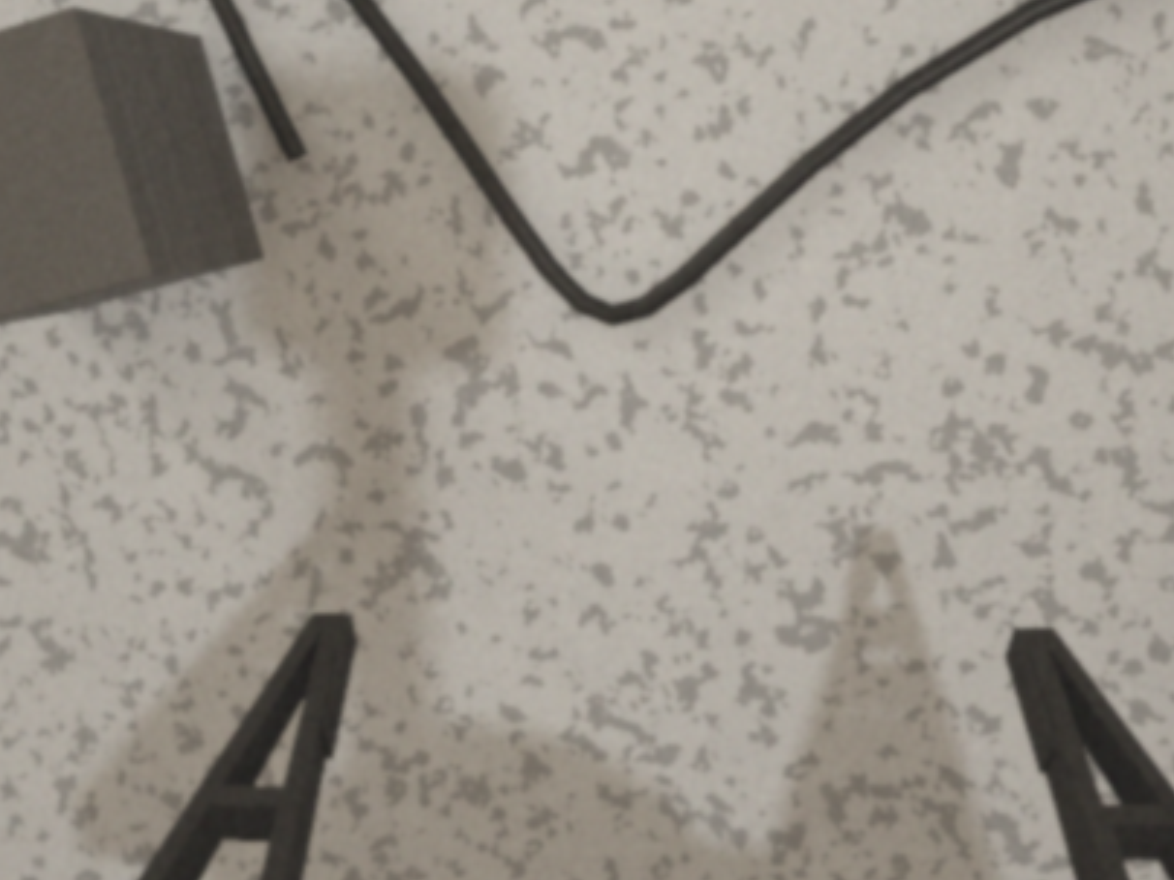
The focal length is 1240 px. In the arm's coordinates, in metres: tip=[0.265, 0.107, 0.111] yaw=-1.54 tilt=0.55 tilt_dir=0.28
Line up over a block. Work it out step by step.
Block: at (50, 169)
Going straight down, the gripper lands at: (711, 512)
Error right in the image ~ -0.087 m
Error up in the image ~ 0.052 m
Image right, in the arm's axes = (cos(yaw), sin(yaw)) = (cos(-1.54), sin(-1.54)) = (0.031, -1.000)
Image up, in the arm's axes = (-sin(yaw), cos(yaw)) = (1.000, 0.031)
Move = error right * image right + error up * image up = -0.087 * (0.031, -1.000) + 0.052 * (1.000, 0.031) = (0.049, 0.089) m
New position = tip + move = (0.265, 0.107) + (0.049, 0.089) = (0.314, 0.196) m
Distance to move = sqrt(0.049**2 + 0.089**2) = 0.102 m
Lined up already (within 0.02 m)? 0.102 >= 0.02, so no
